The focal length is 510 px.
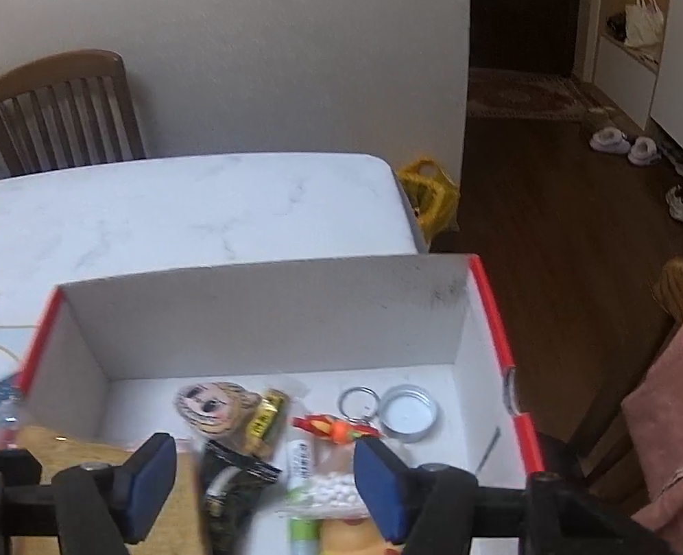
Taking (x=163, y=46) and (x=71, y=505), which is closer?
(x=71, y=505)

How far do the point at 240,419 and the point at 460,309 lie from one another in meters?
0.162

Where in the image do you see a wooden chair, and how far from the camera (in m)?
(66, 114), 1.172 m

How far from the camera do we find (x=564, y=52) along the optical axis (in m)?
2.619

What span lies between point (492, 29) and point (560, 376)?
2092mm

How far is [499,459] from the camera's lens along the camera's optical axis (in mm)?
248

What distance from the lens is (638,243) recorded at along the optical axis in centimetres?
164.2

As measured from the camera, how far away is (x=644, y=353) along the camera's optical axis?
51.4 centimetres

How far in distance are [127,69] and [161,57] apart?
3.83 inches

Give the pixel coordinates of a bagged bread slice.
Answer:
(169,516)

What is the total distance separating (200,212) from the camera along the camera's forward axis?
21.12 inches

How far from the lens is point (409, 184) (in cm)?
140.0

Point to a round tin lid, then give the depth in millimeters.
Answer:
(406, 409), 348 millimeters

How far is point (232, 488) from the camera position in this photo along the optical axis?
0.277m

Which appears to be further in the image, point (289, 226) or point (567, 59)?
point (567, 59)

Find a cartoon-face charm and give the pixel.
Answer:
[213,403]

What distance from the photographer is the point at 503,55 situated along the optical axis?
8.656ft

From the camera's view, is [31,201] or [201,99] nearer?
[31,201]

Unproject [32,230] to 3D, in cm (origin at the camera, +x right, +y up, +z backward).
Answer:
(-37.1, 6.6, -53.9)

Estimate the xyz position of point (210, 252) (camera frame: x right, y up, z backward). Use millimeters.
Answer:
(-126, 26, -487)

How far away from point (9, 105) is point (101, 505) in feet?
4.694
